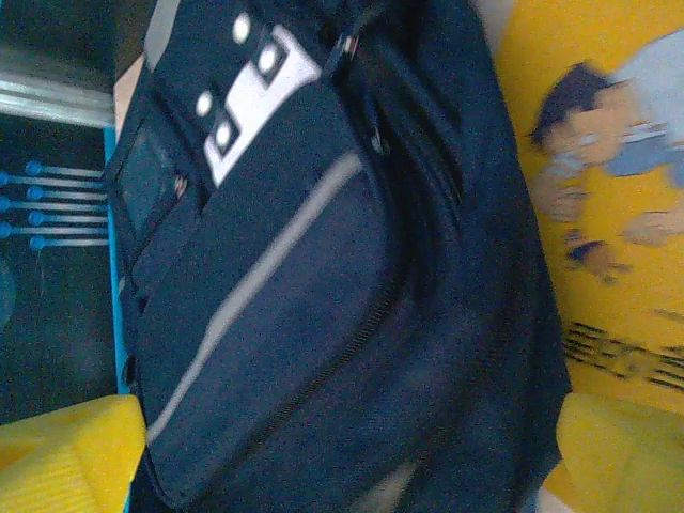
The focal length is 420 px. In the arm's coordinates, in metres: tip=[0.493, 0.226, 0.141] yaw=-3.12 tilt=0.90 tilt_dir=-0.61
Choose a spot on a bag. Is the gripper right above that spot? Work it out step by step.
Bag: at (431, 373)
Where the gripper would land: (495, 363)
Gap right in the picture ≈ -0.019 m
Gap up in the picture ≈ -0.005 m
Picture right, in the arm's axes = (cos(yaw), sin(yaw)) = (cos(-3.12), sin(-3.12)) = (-1.000, -0.022)
Picture up, in the arm's axes = (-sin(yaw), cos(yaw)) = (0.022, -1.000)
Move = gap right × picture right + gap up × picture up = -0.019 × (-1.000, -0.022) + (-0.005) × (0.022, -1.000) = (0.019, 0.005) m
Target = tip + move = (0.493, 0.226) + (0.019, 0.005) = (0.512, 0.231) m
Length of the move = √(0.019² + 0.005²) = 0.01965 m
Lined up (within 0.02 m)? 0.01965 < 0.02, so yes
